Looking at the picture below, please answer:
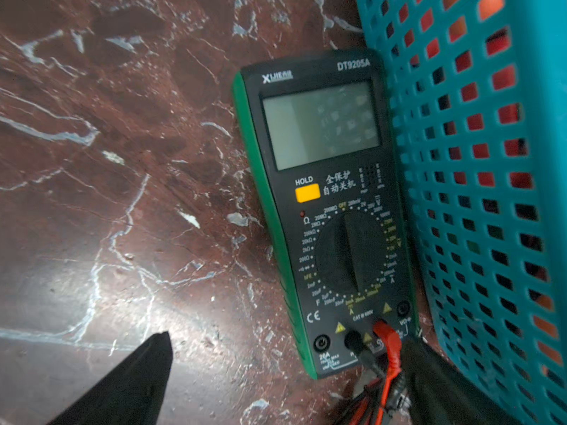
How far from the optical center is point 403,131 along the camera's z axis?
0.457ft

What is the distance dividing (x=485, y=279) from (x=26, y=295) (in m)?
0.23

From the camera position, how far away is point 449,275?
140 mm

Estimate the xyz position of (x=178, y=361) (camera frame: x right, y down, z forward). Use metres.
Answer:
(-0.063, 0.084, 0.145)

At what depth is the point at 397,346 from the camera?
0.13 metres

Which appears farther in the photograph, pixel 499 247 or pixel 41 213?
pixel 41 213

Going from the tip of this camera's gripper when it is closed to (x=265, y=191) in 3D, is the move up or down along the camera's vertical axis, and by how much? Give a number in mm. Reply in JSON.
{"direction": "up", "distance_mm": 60}

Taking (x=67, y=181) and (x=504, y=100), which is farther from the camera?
(x=67, y=181)

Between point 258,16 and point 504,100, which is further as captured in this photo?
point 258,16

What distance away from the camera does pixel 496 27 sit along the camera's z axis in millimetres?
72

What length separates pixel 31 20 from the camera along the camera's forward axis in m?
0.12

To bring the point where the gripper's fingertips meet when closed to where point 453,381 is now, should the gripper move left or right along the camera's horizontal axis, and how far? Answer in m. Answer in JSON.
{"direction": "right", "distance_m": 0.048}

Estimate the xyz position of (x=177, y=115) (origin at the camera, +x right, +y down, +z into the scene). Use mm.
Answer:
(-60, -51, 134)

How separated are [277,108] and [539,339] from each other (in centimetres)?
14.2

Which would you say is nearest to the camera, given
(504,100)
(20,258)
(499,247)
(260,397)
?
(504,100)

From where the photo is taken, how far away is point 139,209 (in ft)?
0.44

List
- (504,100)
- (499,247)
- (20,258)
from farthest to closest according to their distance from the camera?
(20,258), (499,247), (504,100)

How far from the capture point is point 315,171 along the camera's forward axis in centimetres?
12.8

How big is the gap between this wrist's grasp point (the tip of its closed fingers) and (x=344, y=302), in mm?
56

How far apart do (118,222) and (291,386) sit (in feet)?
0.48

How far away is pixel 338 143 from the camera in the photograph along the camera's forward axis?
132 millimetres

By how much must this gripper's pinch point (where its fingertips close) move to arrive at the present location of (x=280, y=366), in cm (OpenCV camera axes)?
(-0.2, 4.7, 6.5)

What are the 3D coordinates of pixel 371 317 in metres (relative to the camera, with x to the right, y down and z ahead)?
(0.053, 0.059, 0.144)

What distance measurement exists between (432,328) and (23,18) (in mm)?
306

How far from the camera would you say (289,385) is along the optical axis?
164 mm

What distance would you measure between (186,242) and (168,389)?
84 mm

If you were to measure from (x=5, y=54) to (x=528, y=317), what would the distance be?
256 mm
